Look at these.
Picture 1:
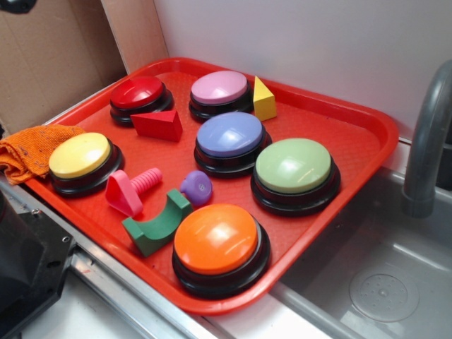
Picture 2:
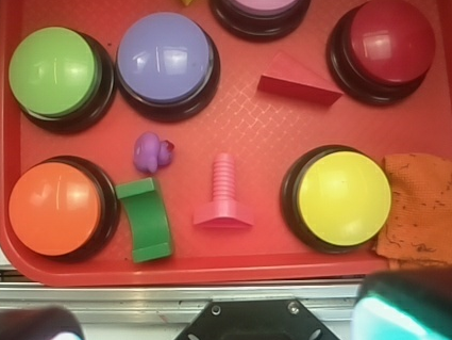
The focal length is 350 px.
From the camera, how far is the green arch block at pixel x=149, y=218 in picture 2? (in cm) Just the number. 27.7
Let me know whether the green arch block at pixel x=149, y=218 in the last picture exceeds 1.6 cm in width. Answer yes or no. Yes
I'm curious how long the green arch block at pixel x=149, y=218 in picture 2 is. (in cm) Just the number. 6.2
